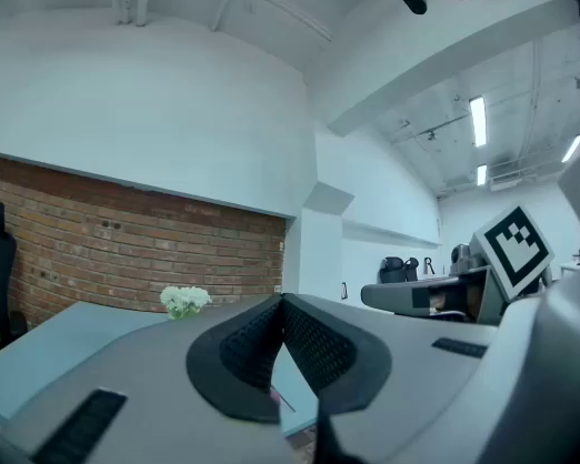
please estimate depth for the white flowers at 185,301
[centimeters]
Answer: 40.3 centimetres
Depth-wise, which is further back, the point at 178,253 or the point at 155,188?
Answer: the point at 178,253
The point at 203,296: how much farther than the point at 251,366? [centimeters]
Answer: 36.5 centimetres
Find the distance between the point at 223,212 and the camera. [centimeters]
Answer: 101.0 centimetres
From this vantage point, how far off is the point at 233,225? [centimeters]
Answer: 104.4 centimetres
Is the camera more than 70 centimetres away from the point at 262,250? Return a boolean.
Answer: true
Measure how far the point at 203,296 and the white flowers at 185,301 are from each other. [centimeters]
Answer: 5.6 centimetres
